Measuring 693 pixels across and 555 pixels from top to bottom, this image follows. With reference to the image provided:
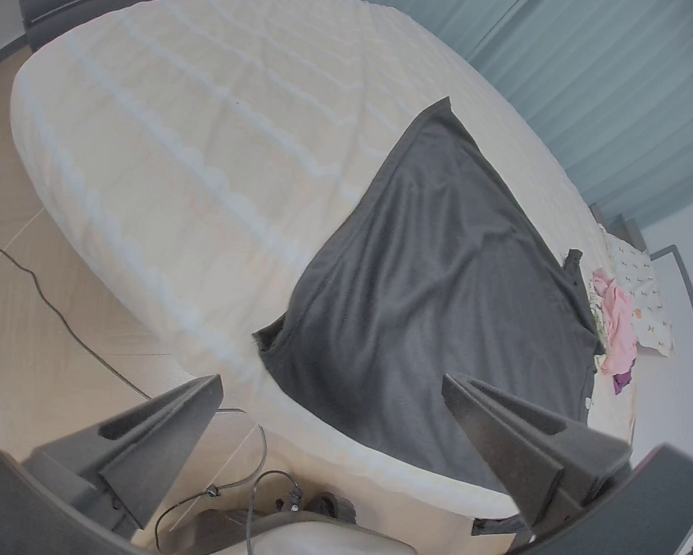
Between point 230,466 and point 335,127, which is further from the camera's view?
point 230,466

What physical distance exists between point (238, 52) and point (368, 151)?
208 millimetres

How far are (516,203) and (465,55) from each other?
1.38 meters

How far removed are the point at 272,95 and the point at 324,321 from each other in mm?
227

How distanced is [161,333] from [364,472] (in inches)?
6.89

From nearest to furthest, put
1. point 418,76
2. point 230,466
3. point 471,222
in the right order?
point 471,222, point 418,76, point 230,466

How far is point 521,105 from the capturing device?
1.03 metres

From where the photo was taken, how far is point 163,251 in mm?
126

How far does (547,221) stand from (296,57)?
1.904 feet

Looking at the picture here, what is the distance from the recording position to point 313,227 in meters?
0.17

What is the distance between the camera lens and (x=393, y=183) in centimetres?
22.1

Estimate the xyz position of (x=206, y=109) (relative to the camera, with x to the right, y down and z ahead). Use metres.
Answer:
(-0.121, -0.145, 0.160)

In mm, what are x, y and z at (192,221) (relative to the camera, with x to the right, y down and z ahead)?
(-100, -35, 136)

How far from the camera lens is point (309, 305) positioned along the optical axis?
149 millimetres

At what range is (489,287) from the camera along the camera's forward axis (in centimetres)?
24.1

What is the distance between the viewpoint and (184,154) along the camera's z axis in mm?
142

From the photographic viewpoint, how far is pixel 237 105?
0.576 feet

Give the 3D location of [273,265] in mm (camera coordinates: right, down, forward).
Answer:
(-47, -7, 152)

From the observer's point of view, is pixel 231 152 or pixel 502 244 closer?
pixel 231 152

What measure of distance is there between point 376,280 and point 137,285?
166 mm

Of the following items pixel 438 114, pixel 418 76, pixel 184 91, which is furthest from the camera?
pixel 418 76

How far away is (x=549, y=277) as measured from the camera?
0.34 metres
